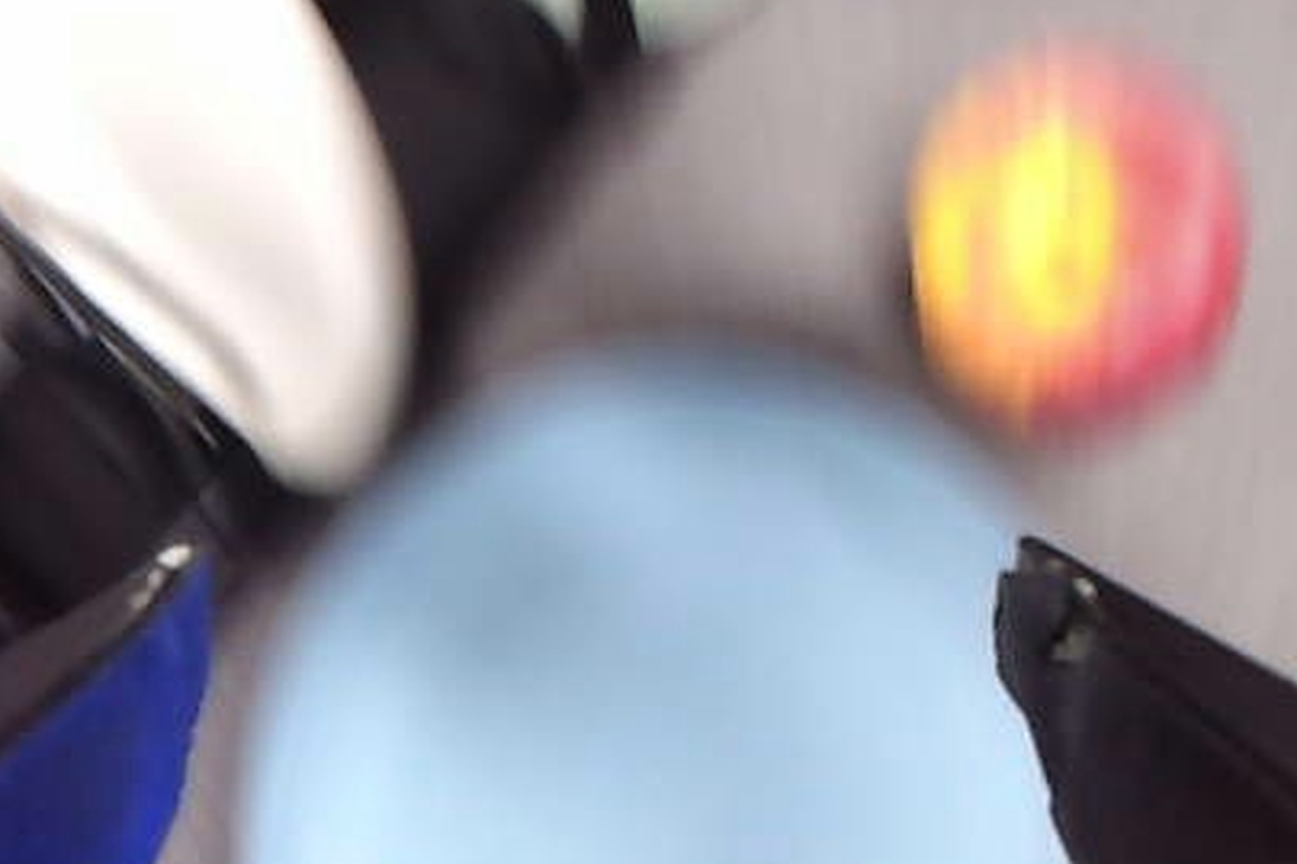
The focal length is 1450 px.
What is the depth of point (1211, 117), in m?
0.363
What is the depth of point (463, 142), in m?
0.383
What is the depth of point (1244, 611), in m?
0.309
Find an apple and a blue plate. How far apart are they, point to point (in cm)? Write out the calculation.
Apple: at (1073, 236), depth ≈ 27.6 cm
Blue plate: at (650, 782), depth ≈ 32.7 cm
Gap across the image ≈ 14.4 cm
Depth gap = 32.7 - 27.6 = 5.1 cm
Straight-line distance = √(gap across the image² + depth gap²) = √(14.4² + 5.1²) = 15.3 cm
